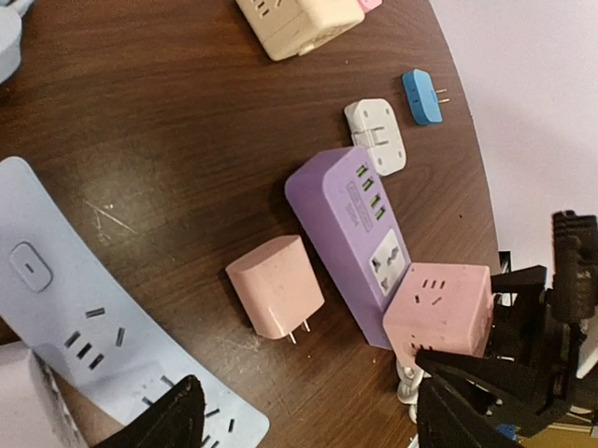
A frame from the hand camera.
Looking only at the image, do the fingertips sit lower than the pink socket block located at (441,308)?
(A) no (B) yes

(B) yes

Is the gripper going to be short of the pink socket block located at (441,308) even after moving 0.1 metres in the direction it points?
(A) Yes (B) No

(B) No

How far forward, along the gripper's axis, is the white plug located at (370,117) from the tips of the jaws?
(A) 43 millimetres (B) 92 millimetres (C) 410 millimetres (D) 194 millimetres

(D) 194 millimetres

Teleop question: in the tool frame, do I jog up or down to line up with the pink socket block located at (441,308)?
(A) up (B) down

(B) down

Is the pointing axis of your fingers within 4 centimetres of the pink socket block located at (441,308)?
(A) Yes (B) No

(B) No

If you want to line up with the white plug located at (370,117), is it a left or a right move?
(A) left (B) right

(B) right

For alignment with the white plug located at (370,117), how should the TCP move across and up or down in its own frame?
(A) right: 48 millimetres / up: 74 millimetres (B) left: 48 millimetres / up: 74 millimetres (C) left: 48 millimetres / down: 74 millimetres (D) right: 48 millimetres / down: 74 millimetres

(A) right: 48 millimetres / up: 74 millimetres

